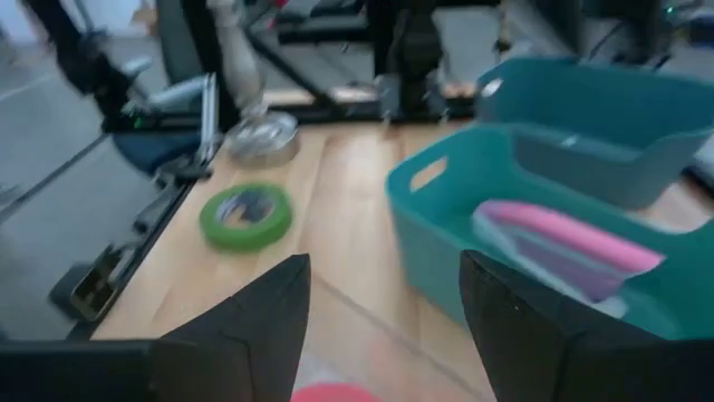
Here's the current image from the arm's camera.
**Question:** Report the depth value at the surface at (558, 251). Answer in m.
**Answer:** 0.345

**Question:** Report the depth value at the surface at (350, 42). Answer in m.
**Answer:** 1.107

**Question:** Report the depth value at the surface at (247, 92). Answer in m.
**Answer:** 0.563

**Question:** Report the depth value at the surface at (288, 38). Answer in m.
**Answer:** 1.116

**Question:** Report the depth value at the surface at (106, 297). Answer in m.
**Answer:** 0.390

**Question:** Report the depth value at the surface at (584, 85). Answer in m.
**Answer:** 0.549

